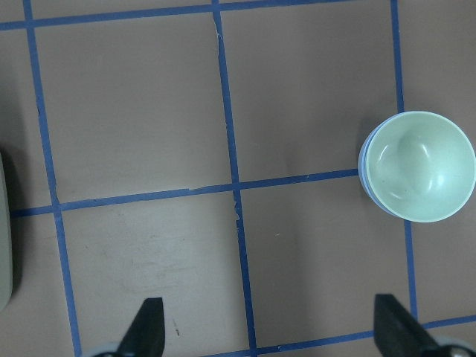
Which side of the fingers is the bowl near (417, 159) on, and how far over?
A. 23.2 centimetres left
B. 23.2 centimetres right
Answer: B
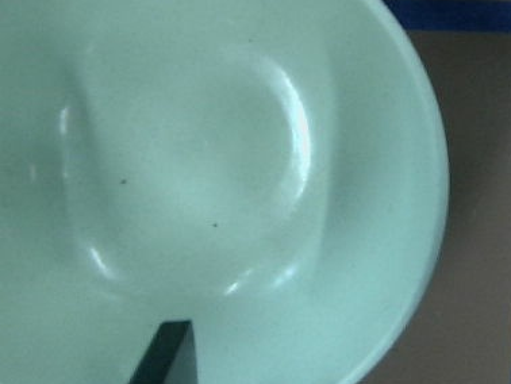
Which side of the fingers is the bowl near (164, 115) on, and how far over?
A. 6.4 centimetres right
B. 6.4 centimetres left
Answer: B
